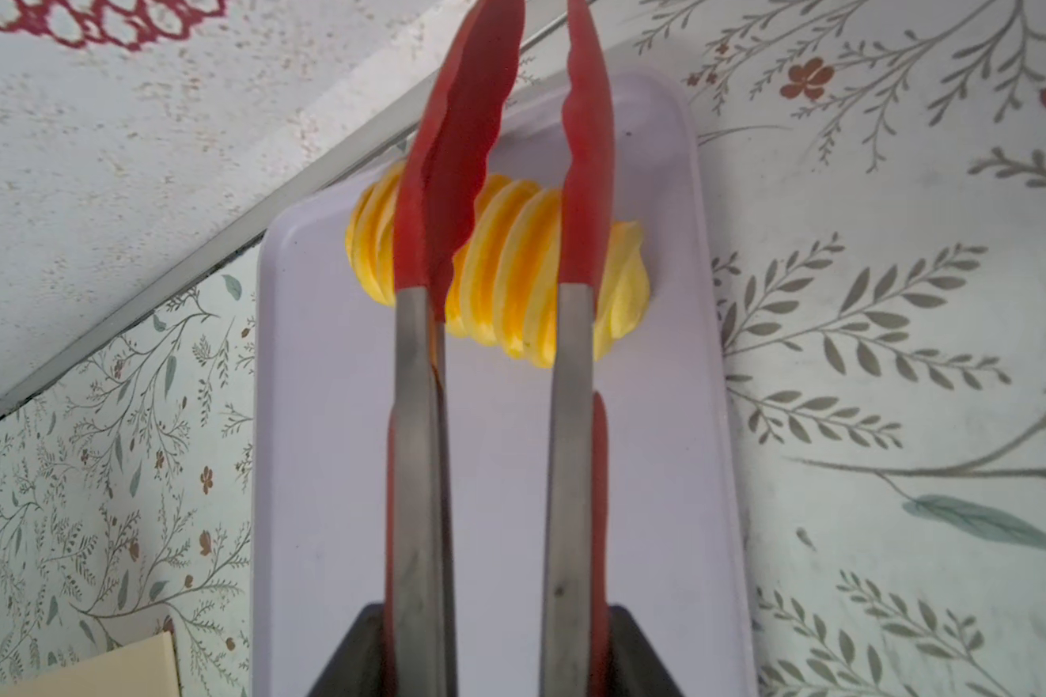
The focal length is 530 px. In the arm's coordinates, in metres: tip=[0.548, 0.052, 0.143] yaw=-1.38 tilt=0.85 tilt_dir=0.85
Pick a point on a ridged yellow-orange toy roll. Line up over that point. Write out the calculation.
Ridged yellow-orange toy roll: at (498, 308)
Where the gripper would land: (491, 636)
Error right in the picture ~ -0.049 m
Error up in the picture ~ 0.075 m
Picture right, in the arm's axes = (cos(yaw), sin(yaw)) = (cos(-1.38), sin(-1.38)) = (0.190, -0.982)
Picture up, in the arm's axes = (-sin(yaw), cos(yaw)) = (0.982, 0.190)
Move = error right * picture right + error up * picture up = -0.049 * (0.190, -0.982) + 0.075 * (0.982, 0.190) = (0.064, 0.062) m
Target = tip + move = (0.548, 0.052) + (0.064, 0.062) = (0.612, 0.114) m
Length of the move = sqrt(0.064**2 + 0.062**2) = 0.089 m
Lined up before moving (within 0.02 m)? 0.089 >= 0.02, so no
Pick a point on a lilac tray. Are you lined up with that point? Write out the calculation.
Lilac tray: at (324, 334)
Where the gripper would land: (491, 636)
Error right in the picture ~ -0.196 m
Error up in the picture ~ 0.086 m
Picture right, in the arm's axes = (cos(yaw), sin(yaw)) = (cos(-1.38), sin(-1.38)) = (0.190, -0.982)
Picture up, in the arm's axes = (-sin(yaw), cos(yaw)) = (0.982, 0.190)
Move = error right * picture right + error up * picture up = -0.196 * (0.190, -0.982) + 0.086 * (0.982, 0.190) = (0.047, 0.209) m
Target = tip + move = (0.548, 0.052) + (0.047, 0.209) = (0.595, 0.261) m
Length of the move = sqrt(0.047**2 + 0.209**2) = 0.214 m
Lined up (within 0.02 m)? 0.214 >= 0.02, so no
